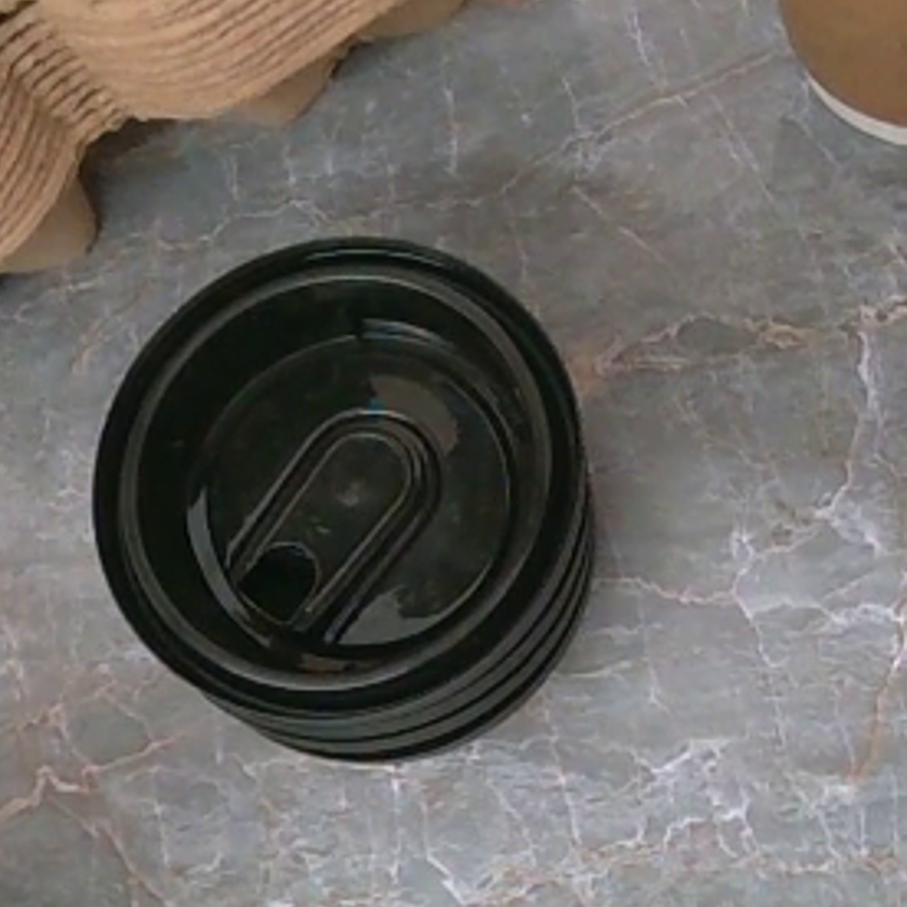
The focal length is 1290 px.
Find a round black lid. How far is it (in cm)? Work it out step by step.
Position in the image: (340, 468)
Edges: (96, 499), (586, 499)
Size in the image = 586 - 96 = 490 px
Physical size ≈ 8.9 cm
Distance from the camera = focal length · physical size / size in the image = 1290 · 8.9 / 490 = 23.4 cm
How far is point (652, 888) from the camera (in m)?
0.253
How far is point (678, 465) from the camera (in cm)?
26.8
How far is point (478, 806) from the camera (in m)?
0.268
